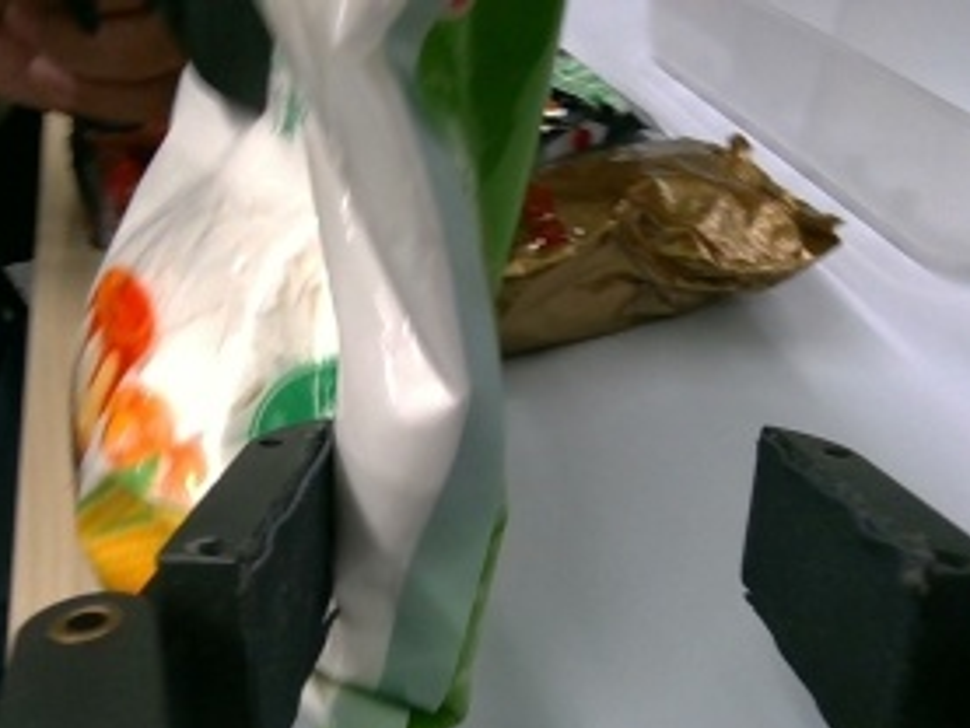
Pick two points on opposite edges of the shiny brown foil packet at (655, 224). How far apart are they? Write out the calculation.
Actual span ≈ 5.2 cm
Endpoints: (635, 145), (677, 311)
Span in pixels = √((677 − 635)² + (311 − 145)²) = 171 px
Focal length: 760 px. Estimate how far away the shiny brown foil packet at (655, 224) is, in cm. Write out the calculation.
Depth = focal length × actual span ÷ span in pixels = 760 × 5.2 ÷ 171 = 23.1 cm
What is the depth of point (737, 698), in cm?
15.9
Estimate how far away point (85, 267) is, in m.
0.309
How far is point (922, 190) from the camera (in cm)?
23.6
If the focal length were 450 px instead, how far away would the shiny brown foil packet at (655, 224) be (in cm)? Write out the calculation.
Depth = focal length × actual span ÷ span in pixels = 450 × 5.2 ÷ 171 = 13.7 cm
